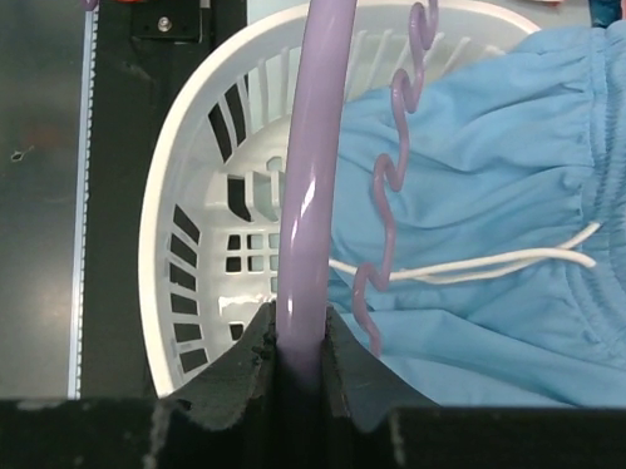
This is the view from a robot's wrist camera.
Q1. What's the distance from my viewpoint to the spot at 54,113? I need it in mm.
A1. about 489mm

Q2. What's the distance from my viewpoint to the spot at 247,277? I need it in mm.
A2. about 474mm

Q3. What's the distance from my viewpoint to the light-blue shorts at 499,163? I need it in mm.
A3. about 399mm

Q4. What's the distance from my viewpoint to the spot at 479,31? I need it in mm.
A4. about 403mm

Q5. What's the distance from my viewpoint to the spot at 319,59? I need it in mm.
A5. about 109mm

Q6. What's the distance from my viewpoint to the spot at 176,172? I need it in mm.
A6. about 350mm

